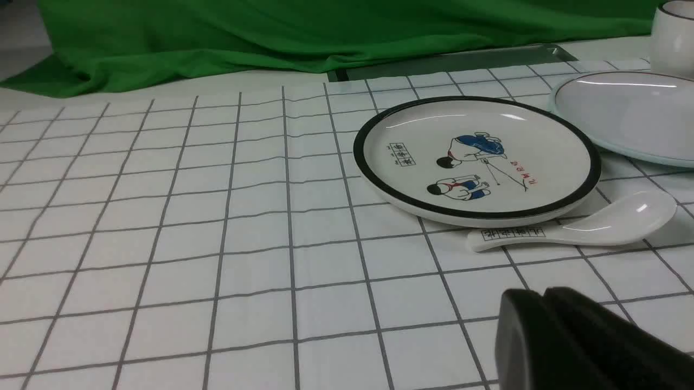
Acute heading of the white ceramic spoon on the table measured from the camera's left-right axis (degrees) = 8
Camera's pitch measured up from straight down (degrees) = 54
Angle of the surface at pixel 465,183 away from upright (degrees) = 90
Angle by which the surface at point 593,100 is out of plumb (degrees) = 64
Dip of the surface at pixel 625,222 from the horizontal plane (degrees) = 28
